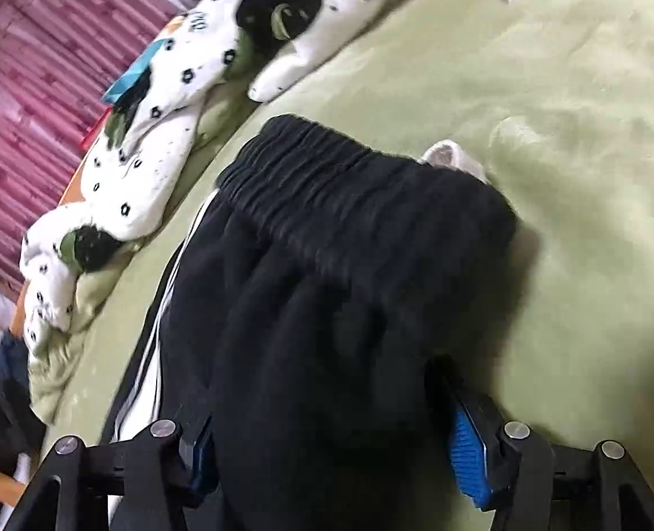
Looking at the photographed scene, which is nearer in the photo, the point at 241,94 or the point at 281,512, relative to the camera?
the point at 281,512

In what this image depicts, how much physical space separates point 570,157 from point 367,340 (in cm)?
9.9

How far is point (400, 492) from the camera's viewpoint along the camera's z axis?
0.09 metres

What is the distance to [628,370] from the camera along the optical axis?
6.2cm

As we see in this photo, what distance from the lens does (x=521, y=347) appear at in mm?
89

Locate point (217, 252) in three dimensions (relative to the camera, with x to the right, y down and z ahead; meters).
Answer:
(-0.044, -0.005, 0.136)

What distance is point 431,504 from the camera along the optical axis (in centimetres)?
8.1

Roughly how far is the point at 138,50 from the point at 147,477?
8.359 feet

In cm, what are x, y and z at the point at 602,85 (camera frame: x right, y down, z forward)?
(11.9, -7.9, 10.1)

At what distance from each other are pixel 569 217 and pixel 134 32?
2592 mm

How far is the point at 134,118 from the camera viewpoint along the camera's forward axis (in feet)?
1.76

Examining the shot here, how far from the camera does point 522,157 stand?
0.388 feet

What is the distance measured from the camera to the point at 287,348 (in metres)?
0.09

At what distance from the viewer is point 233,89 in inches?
20.64

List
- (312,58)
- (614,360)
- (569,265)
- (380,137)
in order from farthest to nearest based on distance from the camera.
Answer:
(312,58) → (380,137) → (569,265) → (614,360)

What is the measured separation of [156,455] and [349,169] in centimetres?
10.2

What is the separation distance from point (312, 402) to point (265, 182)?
8.3 cm

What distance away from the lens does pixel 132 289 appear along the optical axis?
523mm

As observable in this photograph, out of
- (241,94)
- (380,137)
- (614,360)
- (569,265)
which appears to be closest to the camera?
(614,360)

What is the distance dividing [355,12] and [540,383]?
457 mm

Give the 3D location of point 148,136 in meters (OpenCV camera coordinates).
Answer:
(-0.326, -0.235, 0.547)

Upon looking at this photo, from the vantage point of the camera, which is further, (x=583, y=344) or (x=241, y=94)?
(x=241, y=94)

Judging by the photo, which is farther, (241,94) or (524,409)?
(241,94)
